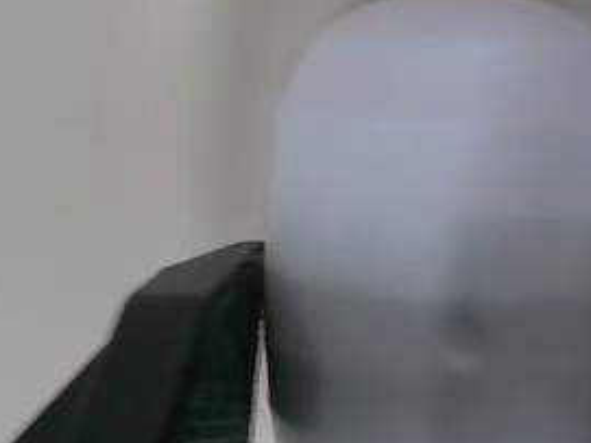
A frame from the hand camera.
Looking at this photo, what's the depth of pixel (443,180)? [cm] That's 8.0 cm.
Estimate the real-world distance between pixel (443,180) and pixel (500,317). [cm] Around 1.4 cm.
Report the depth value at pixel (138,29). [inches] It's roughly 4.4 in from the lens.
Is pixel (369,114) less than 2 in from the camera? No.
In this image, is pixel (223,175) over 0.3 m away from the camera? No.
